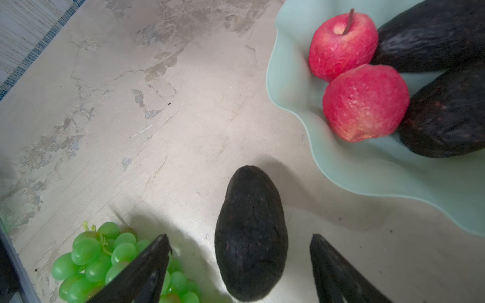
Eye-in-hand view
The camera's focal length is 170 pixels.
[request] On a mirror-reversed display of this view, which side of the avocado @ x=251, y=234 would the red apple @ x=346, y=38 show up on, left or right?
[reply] Left.
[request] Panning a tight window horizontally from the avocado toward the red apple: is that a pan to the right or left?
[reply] Right.
